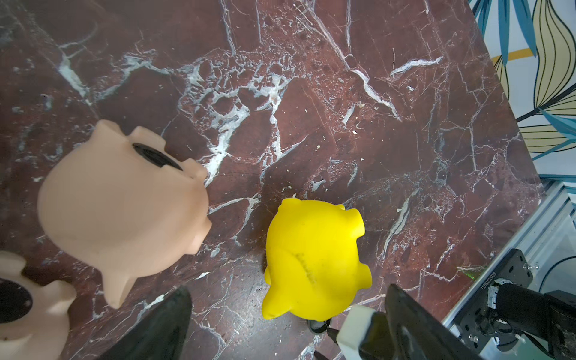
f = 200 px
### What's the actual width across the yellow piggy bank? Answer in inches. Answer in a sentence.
Width-wise, the yellow piggy bank comes in at 3.8 inches.

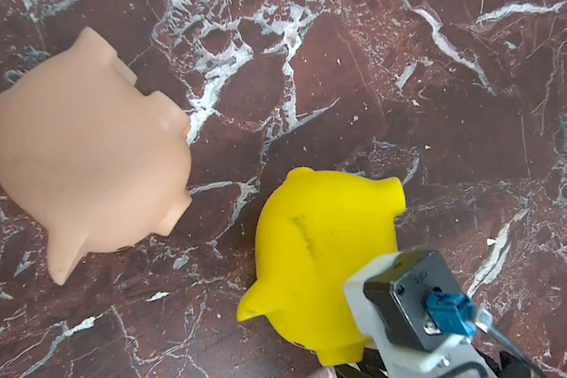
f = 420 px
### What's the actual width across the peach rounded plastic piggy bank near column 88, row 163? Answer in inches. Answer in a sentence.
Width-wise, the peach rounded plastic piggy bank near column 88, row 163 comes in at 4.0 inches.

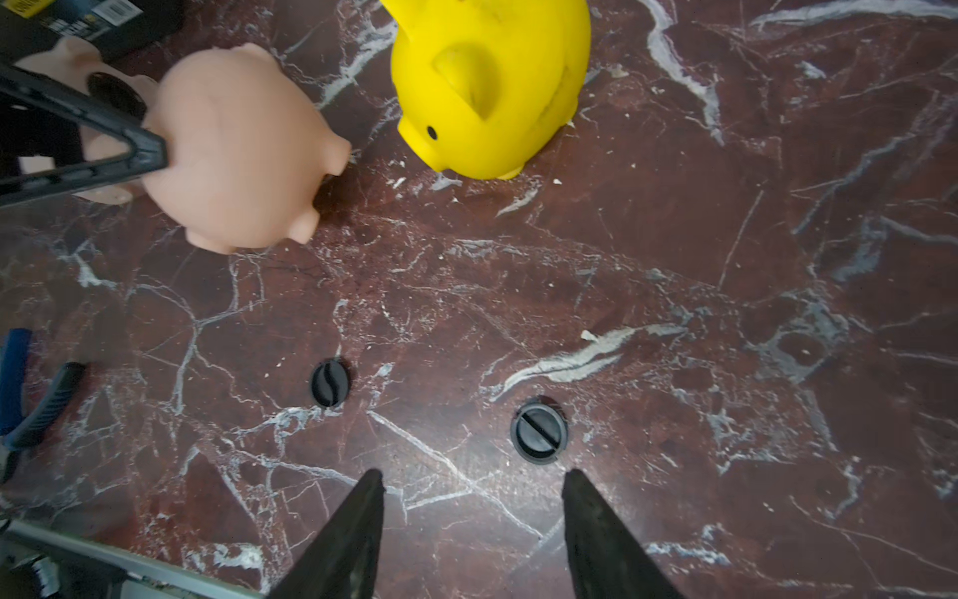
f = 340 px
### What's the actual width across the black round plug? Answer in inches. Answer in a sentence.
Width-wise, the black round plug comes in at 1.4 inches.

